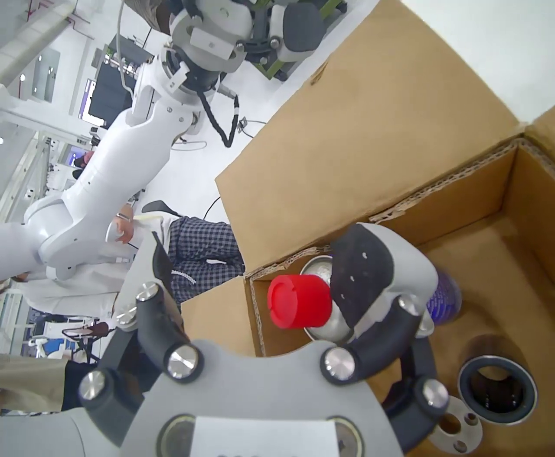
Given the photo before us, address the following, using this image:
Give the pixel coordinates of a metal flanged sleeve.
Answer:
(496, 390)

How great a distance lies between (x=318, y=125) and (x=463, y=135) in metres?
0.093

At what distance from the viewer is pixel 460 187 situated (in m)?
0.119

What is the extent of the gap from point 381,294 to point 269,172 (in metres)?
0.148

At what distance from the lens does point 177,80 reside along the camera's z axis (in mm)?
209

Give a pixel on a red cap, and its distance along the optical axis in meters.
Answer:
(299, 300), 0.118 meters

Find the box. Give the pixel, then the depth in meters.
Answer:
(347,130), 0.146 meters

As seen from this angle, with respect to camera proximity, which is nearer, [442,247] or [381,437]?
[381,437]

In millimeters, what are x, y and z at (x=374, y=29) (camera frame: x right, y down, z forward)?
(70, -129, 129)

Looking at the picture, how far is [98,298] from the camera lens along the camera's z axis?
732mm

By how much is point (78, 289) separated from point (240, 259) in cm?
57.5

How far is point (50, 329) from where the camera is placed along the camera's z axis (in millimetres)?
3278

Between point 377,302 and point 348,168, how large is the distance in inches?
3.95

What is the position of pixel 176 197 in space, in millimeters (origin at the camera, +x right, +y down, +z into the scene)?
(-1111, -255, 2410)

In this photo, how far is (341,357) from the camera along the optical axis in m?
0.056

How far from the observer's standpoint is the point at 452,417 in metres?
0.178

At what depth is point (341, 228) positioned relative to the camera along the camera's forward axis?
15.5 centimetres

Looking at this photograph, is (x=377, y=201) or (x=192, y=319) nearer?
(x=377, y=201)

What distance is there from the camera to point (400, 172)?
12.6cm

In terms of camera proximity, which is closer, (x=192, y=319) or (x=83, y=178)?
(x=192, y=319)
